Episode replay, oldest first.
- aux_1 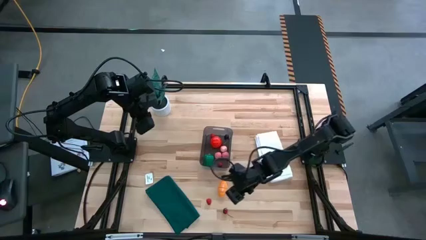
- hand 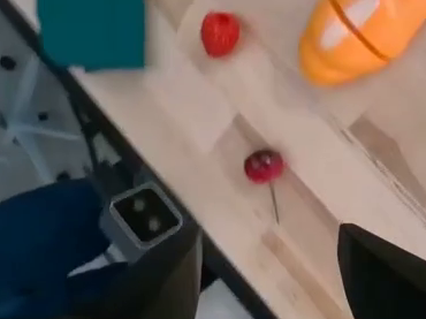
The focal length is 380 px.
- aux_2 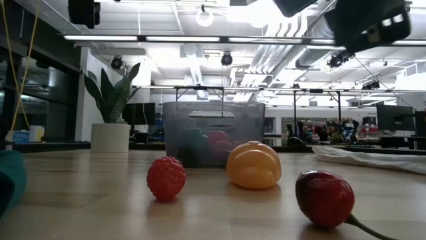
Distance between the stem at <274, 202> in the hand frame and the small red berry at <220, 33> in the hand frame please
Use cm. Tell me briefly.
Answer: Around 10.9 cm.
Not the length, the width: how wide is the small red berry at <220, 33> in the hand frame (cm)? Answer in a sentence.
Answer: It measures about 2.2 cm.
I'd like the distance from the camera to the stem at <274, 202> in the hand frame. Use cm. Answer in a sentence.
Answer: That's 24.6 cm.
